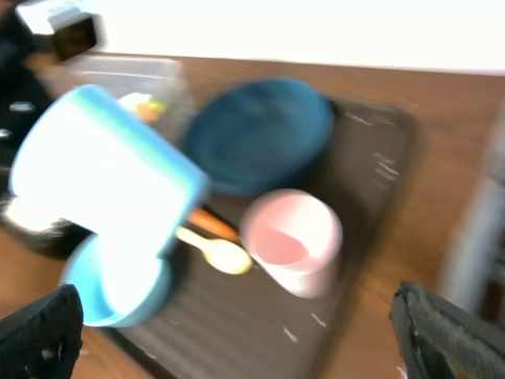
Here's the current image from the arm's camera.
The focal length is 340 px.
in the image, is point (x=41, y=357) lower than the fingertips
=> Yes.
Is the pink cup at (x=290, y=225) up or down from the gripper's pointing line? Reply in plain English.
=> In gripper coordinates, pointing straight at the pink cup at (x=290, y=225) requires the gripper to move down.
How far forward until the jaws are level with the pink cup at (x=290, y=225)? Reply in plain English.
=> The gripper's remaining advance to be level with the pink cup at (x=290, y=225) is 8.3 inches.
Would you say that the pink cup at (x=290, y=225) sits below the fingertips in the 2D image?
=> No.
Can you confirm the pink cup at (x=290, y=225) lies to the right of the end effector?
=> yes
